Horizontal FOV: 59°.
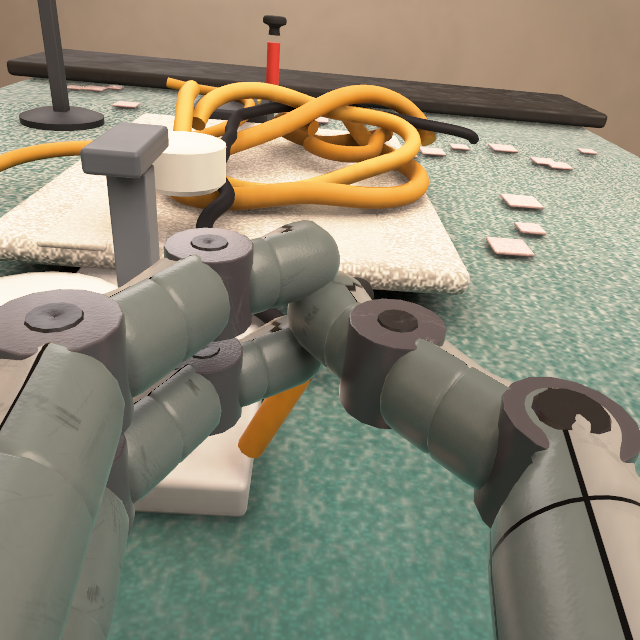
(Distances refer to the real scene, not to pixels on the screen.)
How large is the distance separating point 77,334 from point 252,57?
2727 mm

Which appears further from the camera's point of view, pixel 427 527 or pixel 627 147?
pixel 627 147

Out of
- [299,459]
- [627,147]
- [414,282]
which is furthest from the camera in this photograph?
[627,147]

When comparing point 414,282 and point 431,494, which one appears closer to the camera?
point 431,494

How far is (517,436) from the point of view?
8.1 cm

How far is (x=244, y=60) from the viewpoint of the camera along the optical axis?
2528mm

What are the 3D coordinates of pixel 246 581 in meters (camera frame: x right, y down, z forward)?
(-0.025, 0.089, 0.194)

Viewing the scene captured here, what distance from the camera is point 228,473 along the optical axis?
0.693 ft

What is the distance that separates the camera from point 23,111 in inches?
29.85

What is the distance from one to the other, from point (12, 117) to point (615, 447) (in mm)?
826

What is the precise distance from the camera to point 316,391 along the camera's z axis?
11.33 inches

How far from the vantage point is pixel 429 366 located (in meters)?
0.095

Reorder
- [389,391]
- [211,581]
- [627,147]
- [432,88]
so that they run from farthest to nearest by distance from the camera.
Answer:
[627,147] > [432,88] > [211,581] > [389,391]

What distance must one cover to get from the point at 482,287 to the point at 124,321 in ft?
1.189

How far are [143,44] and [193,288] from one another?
2.793 metres

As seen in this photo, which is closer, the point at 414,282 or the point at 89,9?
the point at 414,282

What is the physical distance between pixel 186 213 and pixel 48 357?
1.097ft

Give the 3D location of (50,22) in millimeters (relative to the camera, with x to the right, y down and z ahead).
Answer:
(-315, -348, 663)

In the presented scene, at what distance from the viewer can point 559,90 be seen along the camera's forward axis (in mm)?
2596

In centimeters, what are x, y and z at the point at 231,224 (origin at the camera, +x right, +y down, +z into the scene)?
(-5.9, -6.3, 37.7)

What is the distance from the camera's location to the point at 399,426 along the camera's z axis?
3.88 inches

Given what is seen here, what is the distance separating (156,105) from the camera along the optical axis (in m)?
0.867

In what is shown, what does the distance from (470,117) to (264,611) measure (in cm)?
98.7
